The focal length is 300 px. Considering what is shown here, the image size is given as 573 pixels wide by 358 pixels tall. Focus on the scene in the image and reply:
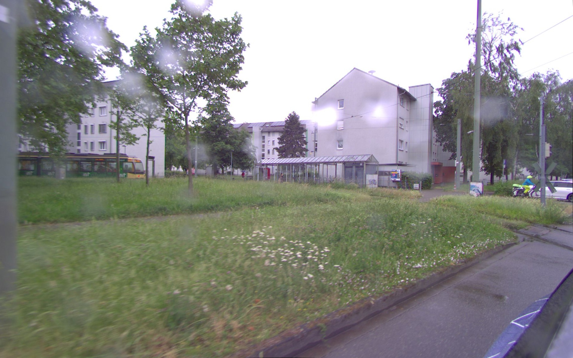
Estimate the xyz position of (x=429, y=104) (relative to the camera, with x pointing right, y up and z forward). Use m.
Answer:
(19.03, 8.87, 38.51)

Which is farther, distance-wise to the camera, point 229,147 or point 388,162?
point 229,147

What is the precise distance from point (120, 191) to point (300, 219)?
11.4 meters

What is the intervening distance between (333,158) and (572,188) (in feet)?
63.9

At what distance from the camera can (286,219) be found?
6.53m

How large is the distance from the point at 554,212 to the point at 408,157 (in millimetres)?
30397

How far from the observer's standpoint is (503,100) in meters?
29.1

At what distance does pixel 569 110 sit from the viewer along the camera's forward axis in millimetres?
42601

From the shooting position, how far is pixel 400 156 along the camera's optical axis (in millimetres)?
36409

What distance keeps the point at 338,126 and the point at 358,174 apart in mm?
12644

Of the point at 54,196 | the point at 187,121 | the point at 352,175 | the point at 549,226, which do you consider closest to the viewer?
the point at 549,226

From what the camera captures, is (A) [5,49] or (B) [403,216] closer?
(A) [5,49]

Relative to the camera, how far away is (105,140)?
46.5 metres

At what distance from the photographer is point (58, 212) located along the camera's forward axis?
8441 mm

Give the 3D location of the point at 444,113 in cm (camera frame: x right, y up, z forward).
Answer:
(2252, 831, 4128)

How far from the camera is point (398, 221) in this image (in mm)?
6252

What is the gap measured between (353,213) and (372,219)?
1497 millimetres

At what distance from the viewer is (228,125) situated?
152 feet

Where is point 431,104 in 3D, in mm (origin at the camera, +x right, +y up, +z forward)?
(19320, 8897, 38503)

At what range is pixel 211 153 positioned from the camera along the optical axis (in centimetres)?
4511

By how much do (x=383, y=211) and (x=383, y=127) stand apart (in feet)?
105

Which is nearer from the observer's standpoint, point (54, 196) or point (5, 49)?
point (5, 49)

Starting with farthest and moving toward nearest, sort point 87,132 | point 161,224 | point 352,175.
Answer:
1. point 87,132
2. point 352,175
3. point 161,224
